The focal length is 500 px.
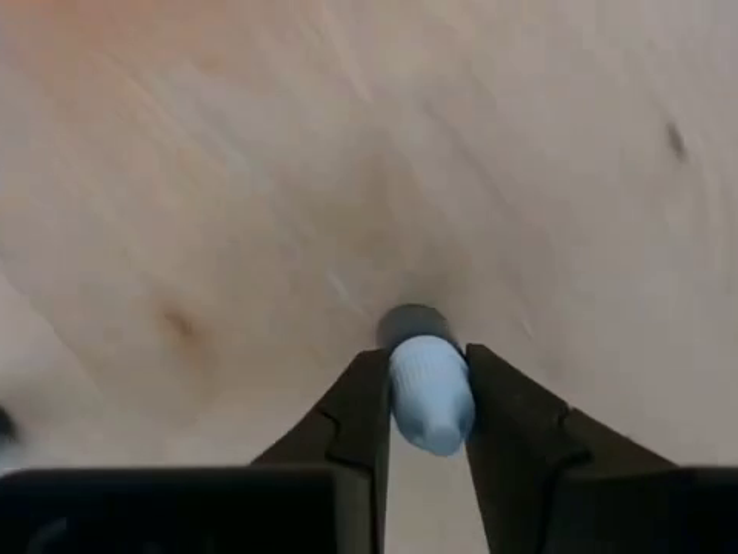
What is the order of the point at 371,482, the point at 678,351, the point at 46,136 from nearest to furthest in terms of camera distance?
the point at 371,482
the point at 46,136
the point at 678,351

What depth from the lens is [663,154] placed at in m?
0.13

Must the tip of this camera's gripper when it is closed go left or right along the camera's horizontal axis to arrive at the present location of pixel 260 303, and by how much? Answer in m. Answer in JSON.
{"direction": "left", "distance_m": 0.040}

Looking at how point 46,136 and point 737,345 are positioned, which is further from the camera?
point 737,345

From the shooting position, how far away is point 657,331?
0.447 ft

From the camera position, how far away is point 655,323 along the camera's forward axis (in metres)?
0.14

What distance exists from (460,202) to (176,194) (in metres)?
0.07

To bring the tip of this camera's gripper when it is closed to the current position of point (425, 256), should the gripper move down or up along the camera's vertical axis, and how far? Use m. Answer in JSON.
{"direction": "up", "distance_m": 0.024}

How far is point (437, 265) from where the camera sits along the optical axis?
5.10 inches

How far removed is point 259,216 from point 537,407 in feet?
0.26

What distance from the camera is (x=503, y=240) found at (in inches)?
5.11

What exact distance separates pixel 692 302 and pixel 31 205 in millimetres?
174

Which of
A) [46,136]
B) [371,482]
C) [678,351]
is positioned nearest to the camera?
[371,482]

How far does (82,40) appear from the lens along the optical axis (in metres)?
0.12

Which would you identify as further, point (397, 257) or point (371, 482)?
point (397, 257)

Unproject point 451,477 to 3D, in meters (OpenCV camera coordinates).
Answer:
(0.024, 0.057, 0.140)

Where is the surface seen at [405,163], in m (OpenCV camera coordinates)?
(0.009, -0.028, 0.124)

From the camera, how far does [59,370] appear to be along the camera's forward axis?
0.415ft

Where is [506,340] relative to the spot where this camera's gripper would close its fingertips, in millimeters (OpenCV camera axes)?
(25, -2, 25)

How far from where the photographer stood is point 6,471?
132 millimetres

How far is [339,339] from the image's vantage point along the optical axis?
131 mm

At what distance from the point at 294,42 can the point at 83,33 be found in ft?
0.16

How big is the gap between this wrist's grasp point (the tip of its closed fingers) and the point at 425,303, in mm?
25

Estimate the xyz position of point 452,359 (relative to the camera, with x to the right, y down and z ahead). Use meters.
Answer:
(0.016, 0.016, 0.095)

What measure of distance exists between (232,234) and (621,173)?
0.335ft

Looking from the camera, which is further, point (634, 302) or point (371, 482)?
point (634, 302)
